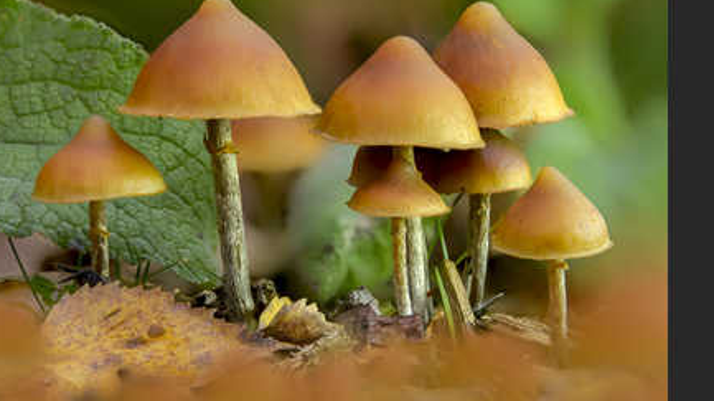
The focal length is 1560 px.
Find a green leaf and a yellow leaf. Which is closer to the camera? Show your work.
Green leaf: at (50, 109), depth ≈ 27.0 cm
Yellow leaf: at (134, 339), depth ≈ 22.0 cm
Comparison: 22.0 < 27.0
Closer to the camera: yellow leaf
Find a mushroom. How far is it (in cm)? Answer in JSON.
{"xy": [221, 94], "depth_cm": 22.7}
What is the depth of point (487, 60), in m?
0.242
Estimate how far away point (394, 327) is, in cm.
23.7
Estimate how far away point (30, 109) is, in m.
0.267
